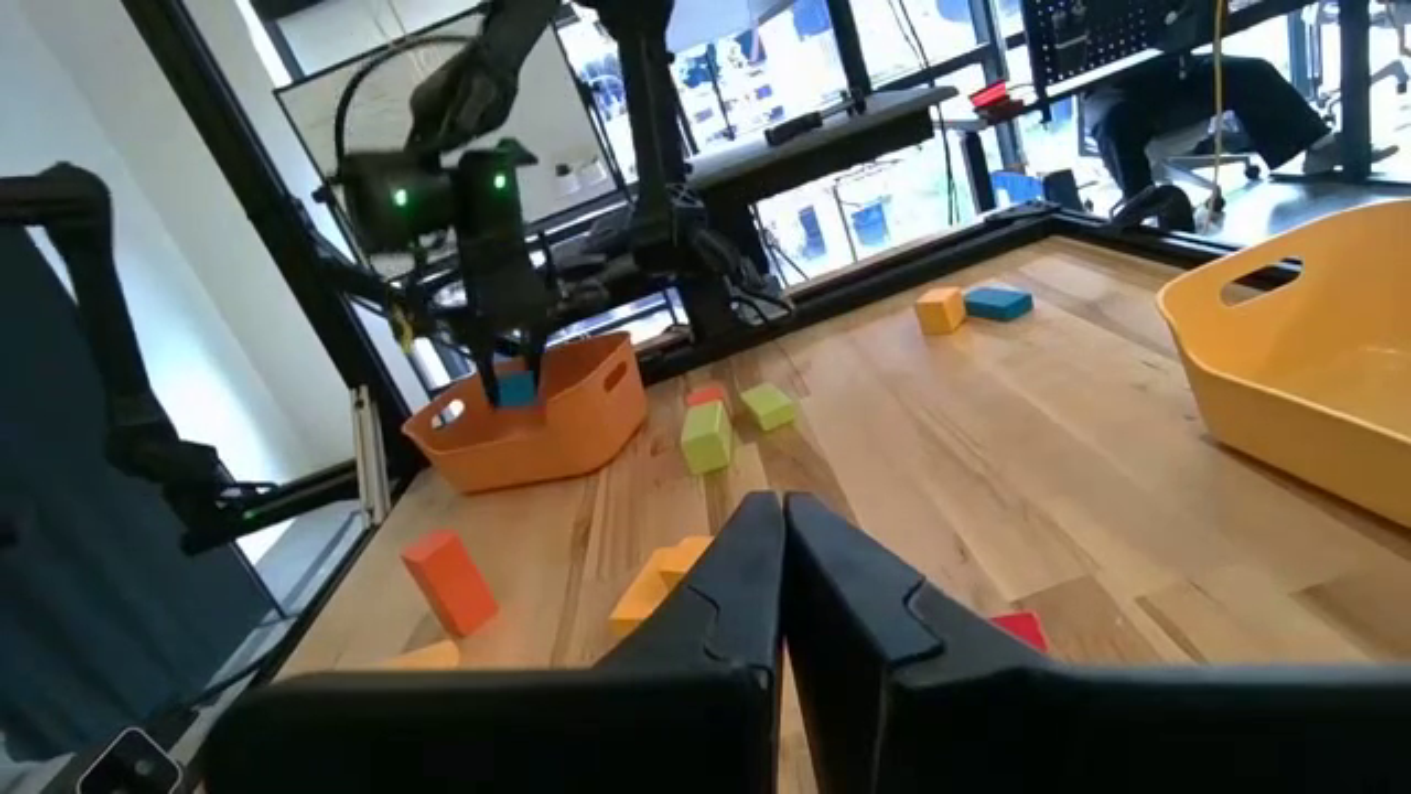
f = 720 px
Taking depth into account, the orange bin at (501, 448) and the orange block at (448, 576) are 186 mm apart.
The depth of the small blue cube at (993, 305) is 601 mm.
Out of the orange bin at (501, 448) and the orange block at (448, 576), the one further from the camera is the orange bin.
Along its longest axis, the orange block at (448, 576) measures 65 mm.
